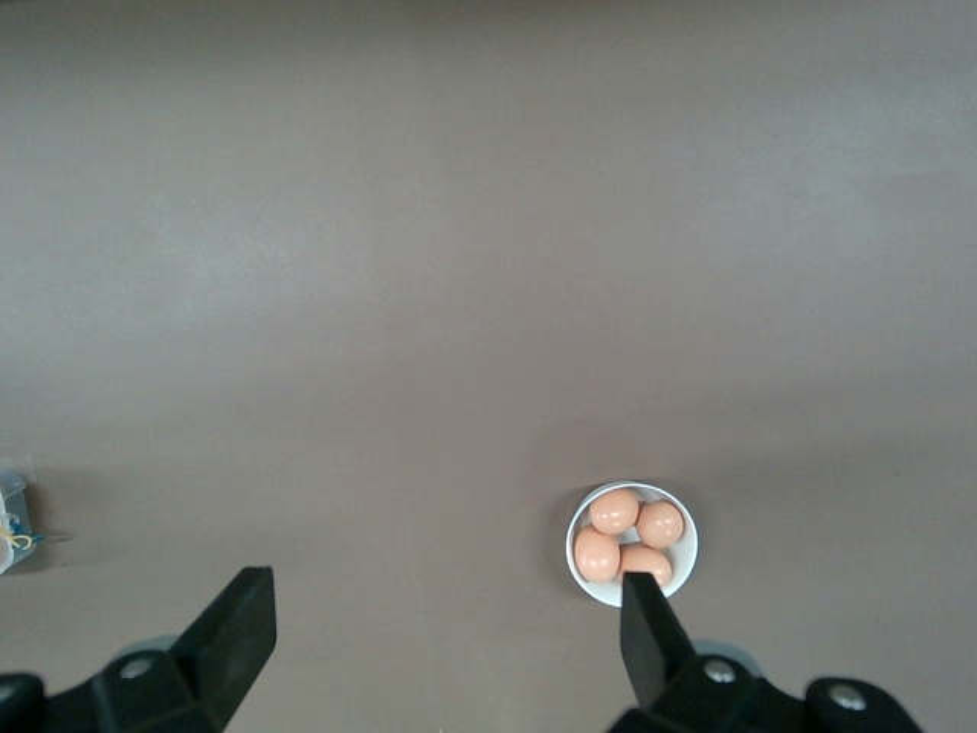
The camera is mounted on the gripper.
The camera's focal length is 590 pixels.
**How far are the pincers' tips from the bowl at <683, 553>? Report lengths in inches.**
17.1in

**I want to know the distance between the gripper fingertips and the egg at <596, 550>. Report lengths in inches.**
15.6in

